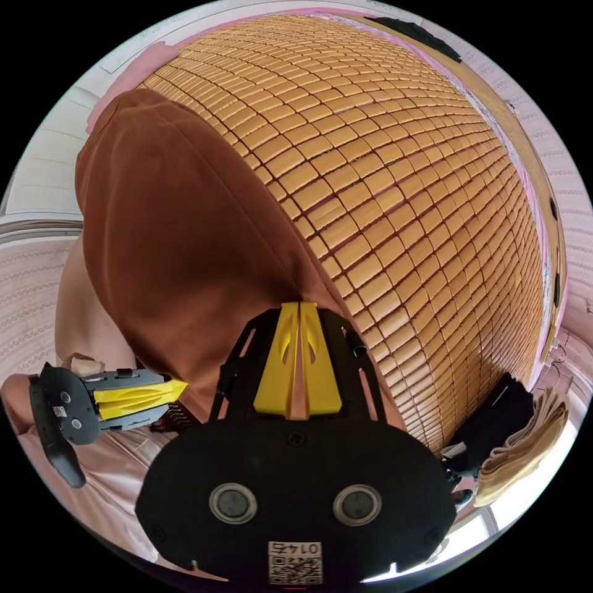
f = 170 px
**Question:** How far do you reckon the surface at column 244, row 385 is from the surface at column 371, row 180?
**Answer:** Approximately 23.2 cm.

**Question:** What is the distance between the camera and the surface at column 371, row 180?
**Answer:** Approximately 16.5 cm.

**Question:** What's the range from the camera to the surface at column 261, row 161?
**Answer:** Approximately 15.5 cm.

**Question:** From this vantage point, how far off is the surface at column 248, row 395?
**Answer:** Approximately 6.1 cm.

**Question:** How much is the distance from the surface at column 212, row 297 to the surface at column 261, row 161?
**Answer:** Approximately 16.0 cm.

